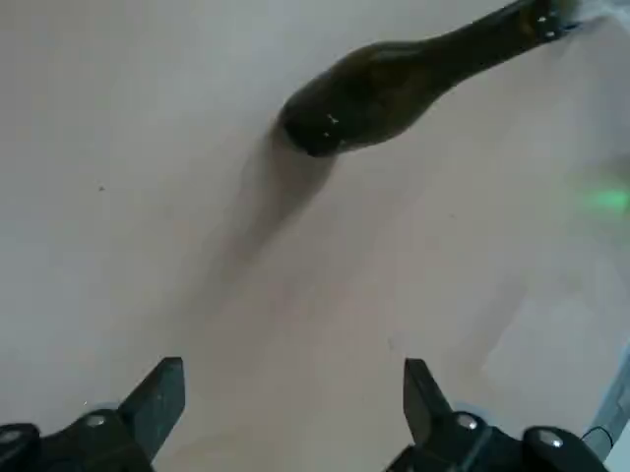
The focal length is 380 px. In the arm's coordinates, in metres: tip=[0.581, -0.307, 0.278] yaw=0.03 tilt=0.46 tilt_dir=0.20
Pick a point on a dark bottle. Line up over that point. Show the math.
Dark bottle: pixel (379, 88)
Spot straight below the gripper: (197, 276)
Gap right in the image ~ 0.123 m
Gap up in the image ~ 0.166 m
Image right, in the arm's axes = (cos(yaw), sin(yaw)) = (cos(0.03), sin(0.03)) = (1.000, 0.030)
Image up, in the arm's axes = (-sin(yaw), cos(yaw)) = (-0.030, 1.000)
Move = gap right * image right + gap up * image up = 0.123 * (1.000, 0.030) + 0.166 * (-0.030, 1.000) = (0.118, 0.170) m
Target = tip + move = (0.581, -0.307) + (0.118, 0.170) = (0.699, -0.137) m
Distance to move = sqrt(0.118**2 + 0.170**2) = 0.207 m
Already lined up (within 0.02 m)? 0.207 >= 0.02, so no
